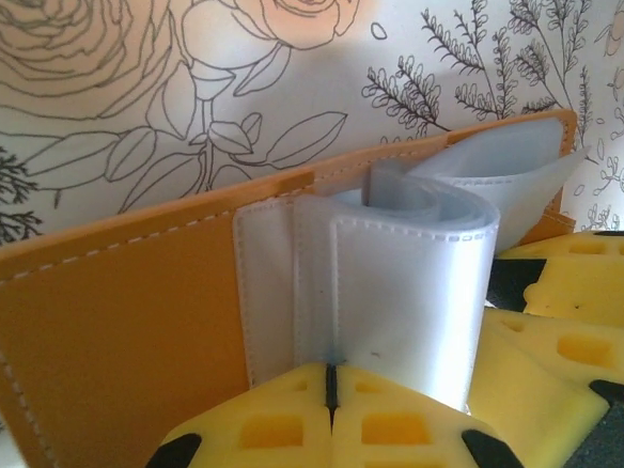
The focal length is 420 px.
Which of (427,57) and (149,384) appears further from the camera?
(427,57)

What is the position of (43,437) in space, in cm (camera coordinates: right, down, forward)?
(-4.2, 3.2, 6.5)

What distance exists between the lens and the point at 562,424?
0.244 ft

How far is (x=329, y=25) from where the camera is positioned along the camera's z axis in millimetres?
81

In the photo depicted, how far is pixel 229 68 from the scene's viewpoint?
0.074m

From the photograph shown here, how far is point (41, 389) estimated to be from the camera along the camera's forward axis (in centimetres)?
6.2

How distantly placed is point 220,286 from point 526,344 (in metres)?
0.063

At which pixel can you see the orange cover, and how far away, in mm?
(117, 307), 66 mm

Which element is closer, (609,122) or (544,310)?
(544,310)

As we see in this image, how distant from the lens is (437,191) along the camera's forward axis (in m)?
0.078

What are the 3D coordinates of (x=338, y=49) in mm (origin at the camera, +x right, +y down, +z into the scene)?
(5, -37, 84)

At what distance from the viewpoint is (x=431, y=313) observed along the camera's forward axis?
7.1cm

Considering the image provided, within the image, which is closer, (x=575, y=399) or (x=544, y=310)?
(x=575, y=399)

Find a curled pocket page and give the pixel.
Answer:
[405, 297]

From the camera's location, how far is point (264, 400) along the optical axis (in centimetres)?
7.3

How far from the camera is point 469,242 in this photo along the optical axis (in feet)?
0.207

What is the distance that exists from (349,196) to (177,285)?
39mm

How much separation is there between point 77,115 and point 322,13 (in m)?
0.047

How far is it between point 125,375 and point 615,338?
95 millimetres
